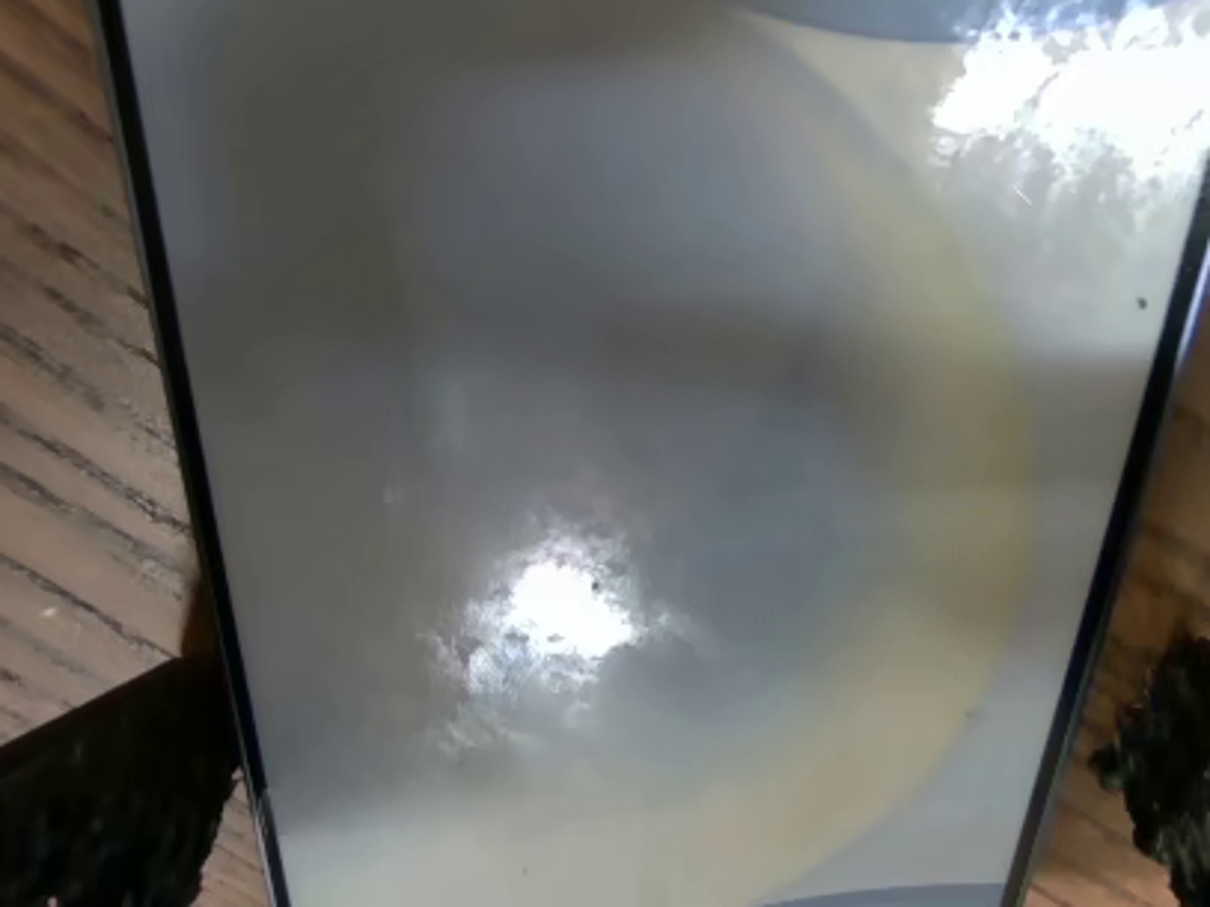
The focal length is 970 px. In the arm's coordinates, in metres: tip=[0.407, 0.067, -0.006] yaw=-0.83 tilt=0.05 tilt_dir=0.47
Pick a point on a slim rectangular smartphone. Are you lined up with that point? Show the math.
Slim rectangular smartphone: at (682, 150)
Going straight down, the gripper lands at: (692, 714)
Gap right in the image ≈ -0.001 m
Gap up in the image ≈ 0.055 m
Image right, in the arm's axes = (cos(yaw), sin(yaw)) = (cos(-0.83), sin(-0.83)) = (0.675, -0.738)
Image up, in the arm's axes = (-sin(yaw), cos(yaw)) = (0.738, 0.675)
Move = gap right * image right + gap up * image up = -0.001 * (0.675, -0.738) + 0.055 * (0.738, 0.675) = (0.040, 0.038) m
Target = tip + move = (0.407, 0.067) + (0.040, 0.038) = (0.447, 0.105) m
Distance to move = sqrt(0.040^2 + 0.038^2) = 0.055 m
Lined up (within 0.02 m)? 0.055 >= 0.02, so no
